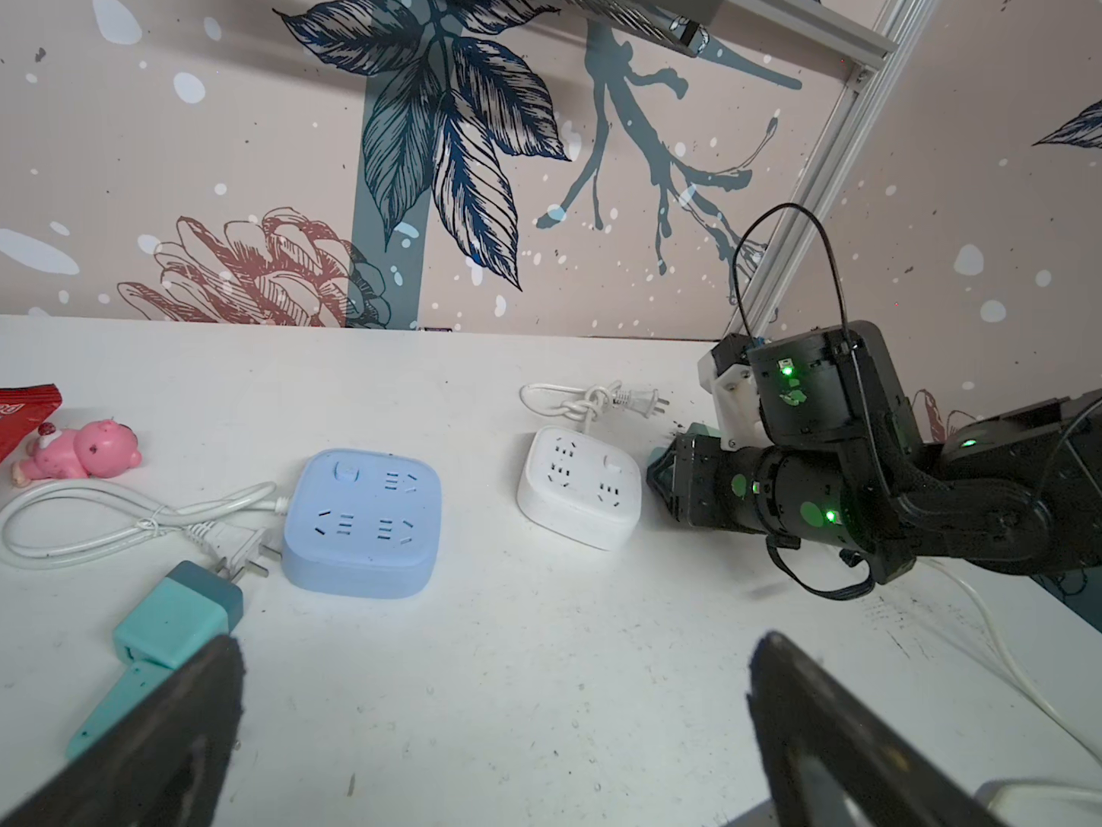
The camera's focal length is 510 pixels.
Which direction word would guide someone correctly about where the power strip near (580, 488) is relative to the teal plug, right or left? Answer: right
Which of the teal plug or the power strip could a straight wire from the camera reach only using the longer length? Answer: the power strip
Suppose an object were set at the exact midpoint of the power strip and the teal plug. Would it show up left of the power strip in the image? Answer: yes
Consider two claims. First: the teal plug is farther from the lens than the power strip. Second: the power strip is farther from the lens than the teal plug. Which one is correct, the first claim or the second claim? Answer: the second claim
